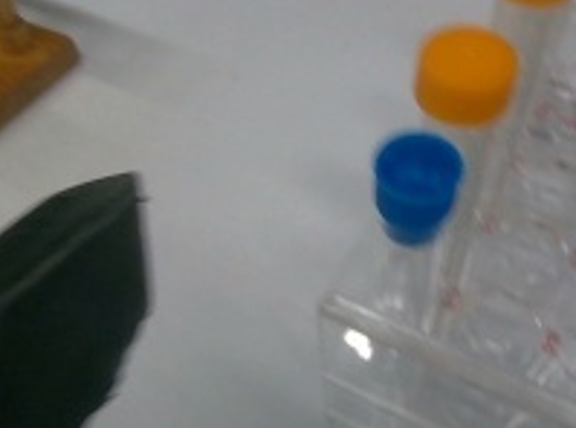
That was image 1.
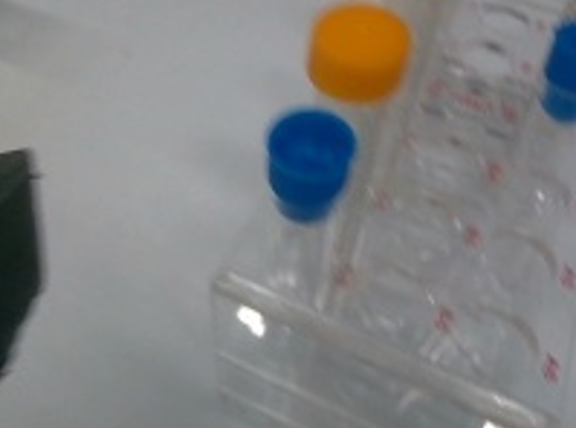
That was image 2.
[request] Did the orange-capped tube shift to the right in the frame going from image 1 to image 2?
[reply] No
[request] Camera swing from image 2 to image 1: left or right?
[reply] Left
